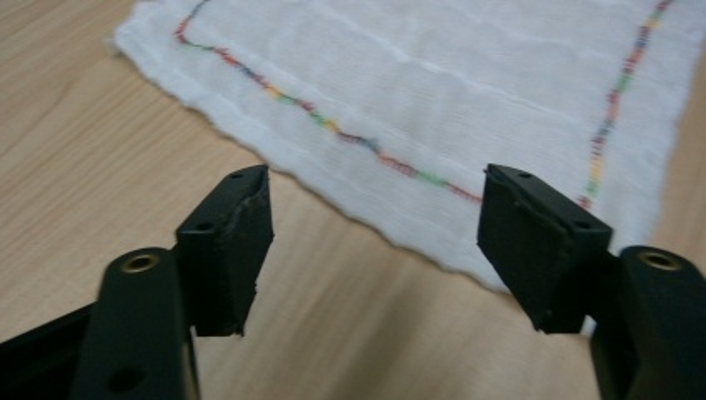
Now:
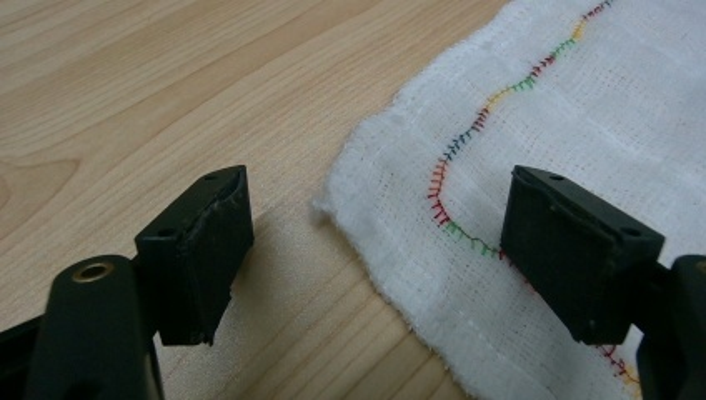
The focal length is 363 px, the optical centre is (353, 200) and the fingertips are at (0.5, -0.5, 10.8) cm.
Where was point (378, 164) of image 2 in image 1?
[147, 22]
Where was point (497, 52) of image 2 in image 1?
out of view
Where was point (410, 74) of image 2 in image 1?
out of view
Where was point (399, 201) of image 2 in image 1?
[158, 37]
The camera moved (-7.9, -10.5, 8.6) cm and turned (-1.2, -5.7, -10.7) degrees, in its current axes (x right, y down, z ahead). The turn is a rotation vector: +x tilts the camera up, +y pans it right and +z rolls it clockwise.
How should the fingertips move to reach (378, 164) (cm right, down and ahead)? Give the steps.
In image 1: (147, 22)
Lens distortion: small
Without the rotation = (147, 22) rotated by (1.2, 5.7, 10.7) degrees = (225, -10)
Parallax in y = -10 - 164 = -174 px
Pixels from centre = -10 - 200 = -210 px
Depth = (focal length * move down - pixels from centre * move ahead) / parallax = (363 * (-10.5) - (-210) * 8.6) / (-174) = (-3811.5 - (-1806)) / (-174) = -2005.5 / (-174) = 11.5 cm
Right of the camera = (x - centre x) * depth / focal length = (378 - 353) * 11.5 / 363 = 0.8 cm
Down from the camera = (y - centre y) * depth / focal length = (164 - 200) * 11.5 / 363 = -1.1 cm
Offset = (right, down, depth) - fingertips = (0.8, -1.1, 11.5) - (0.5, -0.5, 10.8) = (0.3, -0.6, 0.7) cm
Would the fingertips close on that exact spot? maybe
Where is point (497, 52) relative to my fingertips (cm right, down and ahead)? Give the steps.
In image 1: out of view, so can't triangulate
Depth by eye: about 13.6 cm
Right of the camera = (x - centre x) * depth / focal length = (497 - 353) * 13.6 / 363 = 5.4 cm
Down from the camera = (y - centre y) * depth / focal length = (52 - 200) * 13.6 / 363 = -5.5 cm
Offset = (right, down, depth) - fingertips = (5.4, -5.5, 13.6) - (0.5, -0.5, 10.8) = (4.9, -5.0, 2.8) cm
Would the fingertips close on that exact spot? no
